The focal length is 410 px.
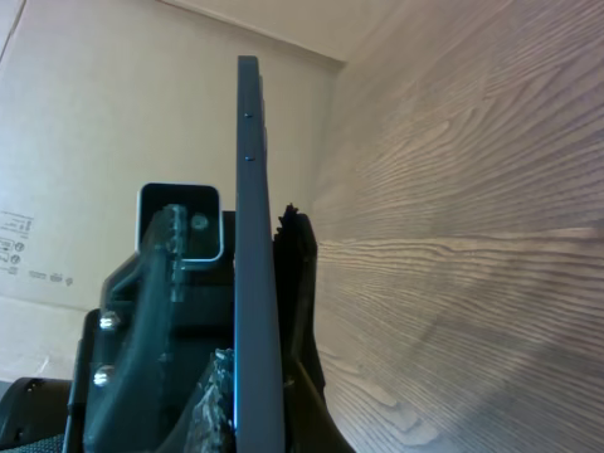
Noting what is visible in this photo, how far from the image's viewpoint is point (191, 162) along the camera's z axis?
838mm

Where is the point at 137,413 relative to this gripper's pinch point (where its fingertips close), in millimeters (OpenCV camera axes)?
(-43, 22, 26)

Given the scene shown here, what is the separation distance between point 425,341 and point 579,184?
0.602 feet

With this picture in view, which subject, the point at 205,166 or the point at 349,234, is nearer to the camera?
the point at 349,234

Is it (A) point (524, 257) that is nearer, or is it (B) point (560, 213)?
(B) point (560, 213)

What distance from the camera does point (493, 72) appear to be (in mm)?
369

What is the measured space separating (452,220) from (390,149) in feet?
0.60

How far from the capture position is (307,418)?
63 mm

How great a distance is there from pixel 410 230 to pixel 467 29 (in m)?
0.21

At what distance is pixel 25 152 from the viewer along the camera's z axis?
74.8 cm

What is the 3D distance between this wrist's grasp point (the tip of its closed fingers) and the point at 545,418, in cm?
23.2

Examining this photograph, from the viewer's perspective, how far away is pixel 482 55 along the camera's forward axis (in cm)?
38.8

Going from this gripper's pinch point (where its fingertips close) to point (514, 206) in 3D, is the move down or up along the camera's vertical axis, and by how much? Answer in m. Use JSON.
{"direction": "up", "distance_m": 0.049}

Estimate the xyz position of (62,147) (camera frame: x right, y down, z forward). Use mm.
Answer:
(-473, -155, 768)

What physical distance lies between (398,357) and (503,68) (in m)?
0.28

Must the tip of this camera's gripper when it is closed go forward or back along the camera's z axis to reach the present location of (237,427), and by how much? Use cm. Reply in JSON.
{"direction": "back", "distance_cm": 3.5}

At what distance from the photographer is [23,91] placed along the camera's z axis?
755 millimetres

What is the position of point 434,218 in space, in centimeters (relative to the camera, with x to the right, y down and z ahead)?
(12.8, -0.8, 40.7)

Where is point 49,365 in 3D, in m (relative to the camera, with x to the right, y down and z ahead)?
(-0.477, 0.263, 0.735)

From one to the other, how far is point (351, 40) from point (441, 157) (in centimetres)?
44.8

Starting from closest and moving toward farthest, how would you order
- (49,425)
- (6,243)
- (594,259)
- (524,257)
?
(49,425) → (594,259) → (524,257) → (6,243)

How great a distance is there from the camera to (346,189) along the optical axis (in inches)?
26.20

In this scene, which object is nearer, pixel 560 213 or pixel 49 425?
pixel 49 425

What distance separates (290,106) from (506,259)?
68.2 cm

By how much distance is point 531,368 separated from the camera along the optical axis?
0.877 ft

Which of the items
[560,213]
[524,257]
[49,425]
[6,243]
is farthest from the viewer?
[6,243]

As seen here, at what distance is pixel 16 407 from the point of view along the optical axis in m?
0.19
